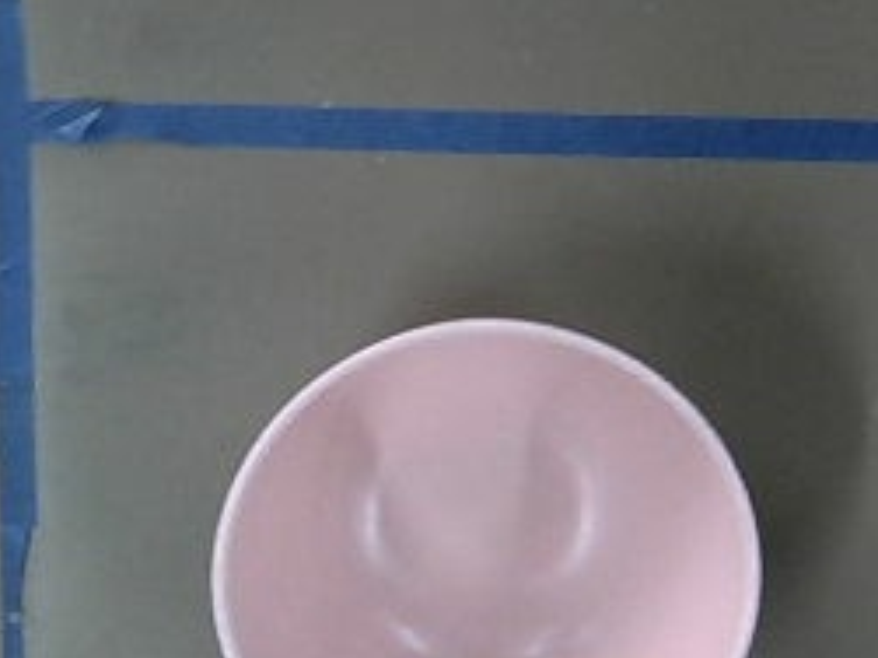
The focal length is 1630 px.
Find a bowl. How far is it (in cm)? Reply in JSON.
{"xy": [491, 540], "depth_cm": 40.5}
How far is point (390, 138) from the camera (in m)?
0.384
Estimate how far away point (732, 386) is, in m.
0.400
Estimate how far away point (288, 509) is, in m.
0.380
